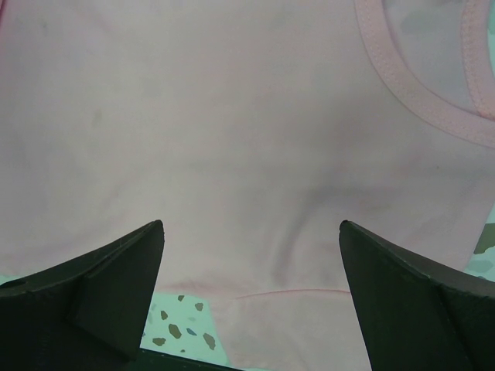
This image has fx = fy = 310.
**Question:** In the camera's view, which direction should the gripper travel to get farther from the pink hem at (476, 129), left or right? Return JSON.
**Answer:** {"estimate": "left"}

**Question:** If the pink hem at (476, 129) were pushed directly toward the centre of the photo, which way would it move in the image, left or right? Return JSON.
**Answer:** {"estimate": "left"}

